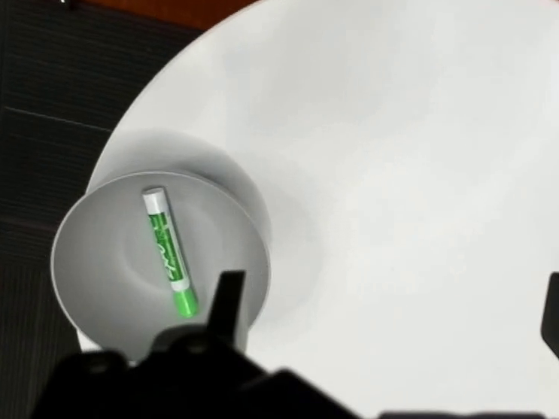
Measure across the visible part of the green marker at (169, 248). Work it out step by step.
Actual span ≈ 12.2 cm
Opposite edges: (152, 188), (190, 317)
Span in the image = sqrt((190 - 152)^2 + (317 - 188)^2) = 134 px
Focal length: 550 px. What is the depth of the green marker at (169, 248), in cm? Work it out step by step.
Depth = focal length * actual span / span in the image = 550 * 12.2 / 134 = 50.1 cm
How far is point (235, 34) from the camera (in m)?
0.43
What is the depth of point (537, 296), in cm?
54.1
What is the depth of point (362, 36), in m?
0.44
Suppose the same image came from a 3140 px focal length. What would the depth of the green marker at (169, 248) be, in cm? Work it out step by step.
Depth = focal length * actual span / span in the image = 3140 * 12.2 / 134 = 285.9 cm
